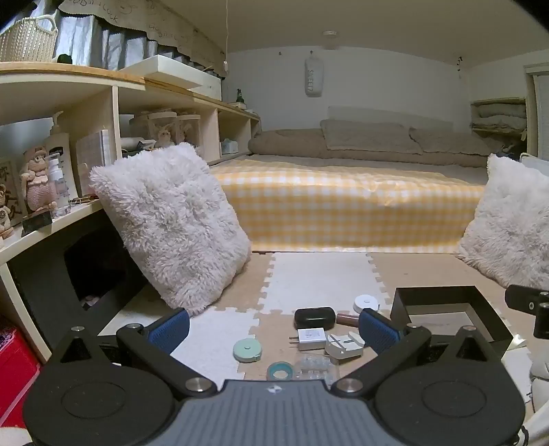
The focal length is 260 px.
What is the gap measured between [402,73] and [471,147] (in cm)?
84.4

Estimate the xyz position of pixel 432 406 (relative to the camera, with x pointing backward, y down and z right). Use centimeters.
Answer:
(-4.5, 3.8, 3.8)

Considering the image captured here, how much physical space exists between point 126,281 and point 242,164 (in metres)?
0.631

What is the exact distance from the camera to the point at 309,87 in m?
1.717

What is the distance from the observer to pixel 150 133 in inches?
28.06

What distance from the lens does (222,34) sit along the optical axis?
1.320 m

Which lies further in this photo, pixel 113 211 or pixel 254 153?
pixel 254 153

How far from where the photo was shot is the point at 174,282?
0.477m

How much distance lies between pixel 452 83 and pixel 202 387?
8.648 feet

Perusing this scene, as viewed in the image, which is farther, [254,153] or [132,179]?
[254,153]

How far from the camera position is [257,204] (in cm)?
71.6

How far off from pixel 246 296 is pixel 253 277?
0.286ft

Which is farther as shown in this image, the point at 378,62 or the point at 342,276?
the point at 378,62

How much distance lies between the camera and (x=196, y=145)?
1031 millimetres

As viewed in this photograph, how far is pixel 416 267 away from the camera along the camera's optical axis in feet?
2.122

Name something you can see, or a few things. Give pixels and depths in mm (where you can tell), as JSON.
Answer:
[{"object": "white round tape measure", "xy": [365, 303]}, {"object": "black box", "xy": [446, 308], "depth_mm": 442}, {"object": "tape roll", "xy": [280, 371], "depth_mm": 376}, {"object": "green tape measure", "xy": [247, 349], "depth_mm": 408}, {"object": "white charger", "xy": [311, 339], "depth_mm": 412}, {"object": "black case", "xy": [314, 317], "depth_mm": 459}]

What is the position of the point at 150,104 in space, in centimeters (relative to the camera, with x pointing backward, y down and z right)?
(-67.6, -48.4, -40.7)

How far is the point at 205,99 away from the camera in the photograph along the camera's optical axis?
87.6 cm
